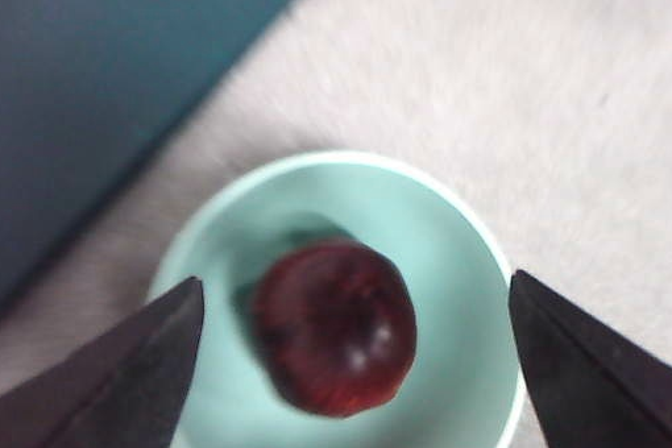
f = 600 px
The estimated depth of the tray @ (71, 42) from the camera is 10.5 inches.
The lateral correction needed for the tray @ (71, 42) is to the left.
Aligning the claw with the plum @ (334, 328) in the gripper's own frame takes 0.3 inches to the left and 1.9 inches down.
The bowl @ (461, 266) is located 4.3 inches from the end effector's fingertips.
Depth-wise, along the approach, the plum @ (334, 328) lies in front of the fingers by 2.0 inches.
